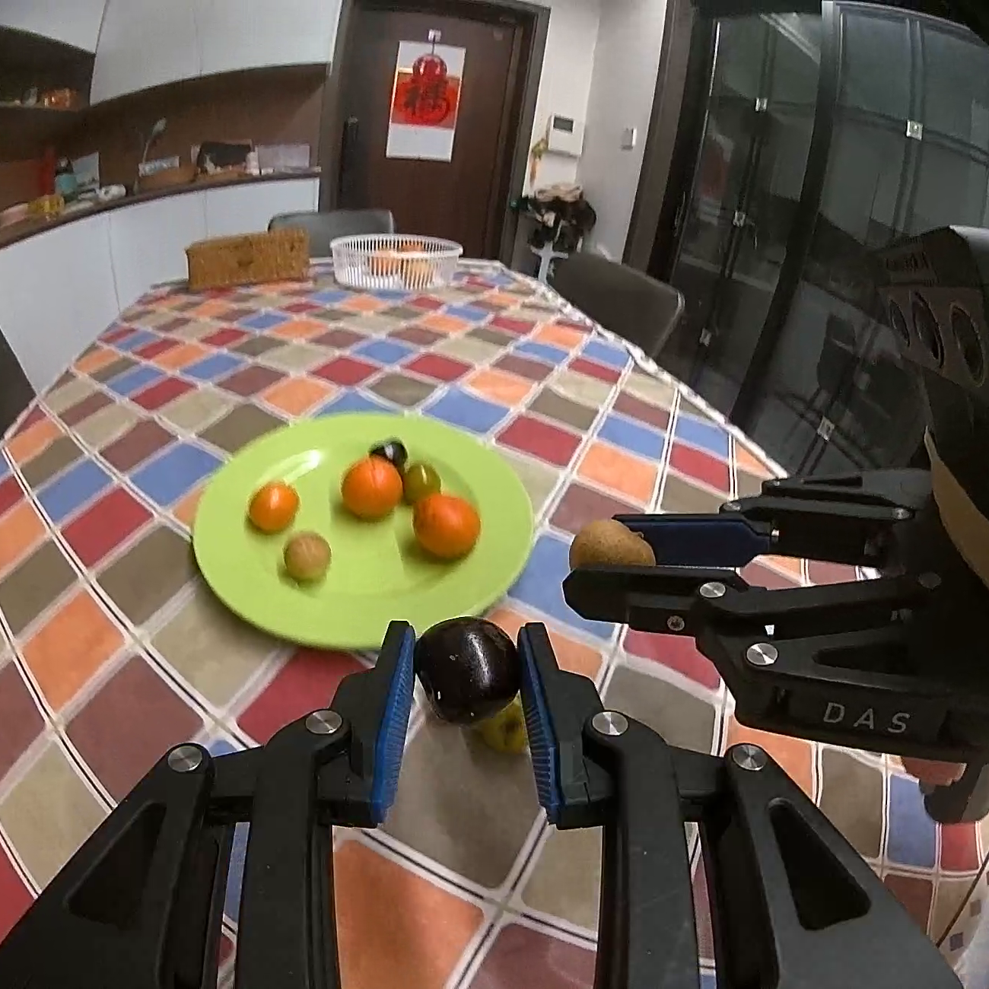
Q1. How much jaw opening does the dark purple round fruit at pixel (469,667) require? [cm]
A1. approx. 2.6 cm

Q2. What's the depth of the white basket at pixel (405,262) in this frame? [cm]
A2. approx. 73.9 cm

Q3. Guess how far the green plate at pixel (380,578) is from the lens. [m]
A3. approx. 0.269 m

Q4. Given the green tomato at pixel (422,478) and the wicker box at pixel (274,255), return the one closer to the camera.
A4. the green tomato

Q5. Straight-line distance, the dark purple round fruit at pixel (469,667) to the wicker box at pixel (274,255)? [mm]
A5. approx. 932 mm

